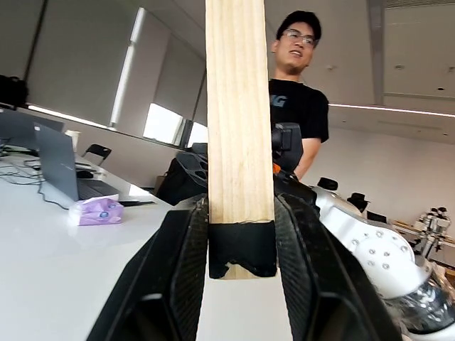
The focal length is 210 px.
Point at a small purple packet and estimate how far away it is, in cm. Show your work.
Location: (103, 209)
Edge pixels: (94, 197), (97, 224)
Apparent size = √((97 - 94)² + (224 - 197)²) = 27 px
Physical size ≈ 8.2 cm
Distance from the camera = focal length × physical size / apparent size = 210 × 8.2 / 27 = 63.8 cm
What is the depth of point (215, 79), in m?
0.103
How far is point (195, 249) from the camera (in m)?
0.070
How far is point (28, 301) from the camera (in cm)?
33.1
